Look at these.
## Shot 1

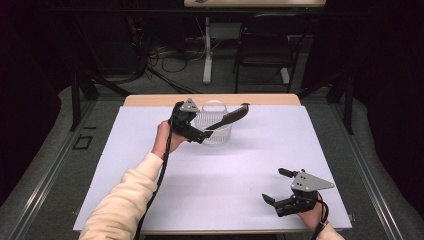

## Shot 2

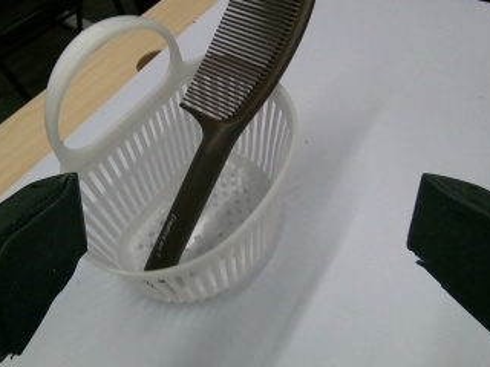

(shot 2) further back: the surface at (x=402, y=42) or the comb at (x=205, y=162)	The surface at (x=402, y=42).
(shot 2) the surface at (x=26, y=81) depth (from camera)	126.2 cm.
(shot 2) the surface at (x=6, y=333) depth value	5.9 cm.
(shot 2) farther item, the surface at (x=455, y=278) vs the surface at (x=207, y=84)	The surface at (x=207, y=84).
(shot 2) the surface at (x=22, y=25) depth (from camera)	82.1 cm.
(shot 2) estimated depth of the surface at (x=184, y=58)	35.0 cm.
